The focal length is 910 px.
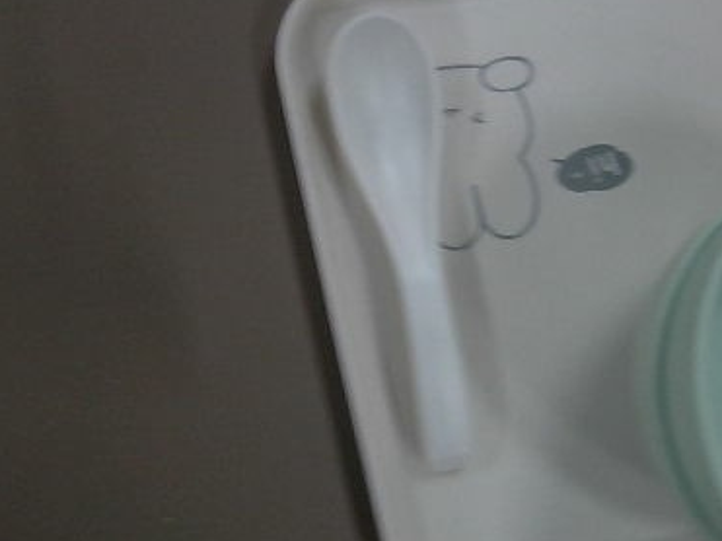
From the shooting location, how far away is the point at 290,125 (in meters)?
0.295

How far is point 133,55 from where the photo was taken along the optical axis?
0.979 feet

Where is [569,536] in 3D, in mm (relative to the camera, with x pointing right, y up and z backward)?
(70, -89, -310)

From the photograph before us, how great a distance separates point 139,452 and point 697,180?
0.702 feet

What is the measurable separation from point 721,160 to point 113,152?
214 mm

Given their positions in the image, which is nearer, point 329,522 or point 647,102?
point 329,522

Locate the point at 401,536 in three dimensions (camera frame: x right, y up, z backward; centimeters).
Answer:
(1.3, -8.6, -29.9)

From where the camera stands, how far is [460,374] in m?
0.299

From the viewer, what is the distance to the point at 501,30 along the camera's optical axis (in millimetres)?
316

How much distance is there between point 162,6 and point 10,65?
0.052m

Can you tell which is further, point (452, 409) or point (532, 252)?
point (532, 252)

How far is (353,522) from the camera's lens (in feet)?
0.987

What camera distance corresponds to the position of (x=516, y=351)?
310 millimetres

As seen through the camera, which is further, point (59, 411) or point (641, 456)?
point (641, 456)

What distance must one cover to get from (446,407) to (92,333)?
115 mm

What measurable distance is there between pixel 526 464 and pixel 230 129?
0.150 m

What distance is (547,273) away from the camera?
313 mm

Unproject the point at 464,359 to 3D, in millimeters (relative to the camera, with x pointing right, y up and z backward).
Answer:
(35, -30, -308)

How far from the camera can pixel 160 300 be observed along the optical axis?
0.970 feet

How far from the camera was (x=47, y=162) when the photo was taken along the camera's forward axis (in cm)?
29.3

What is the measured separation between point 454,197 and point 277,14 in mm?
87
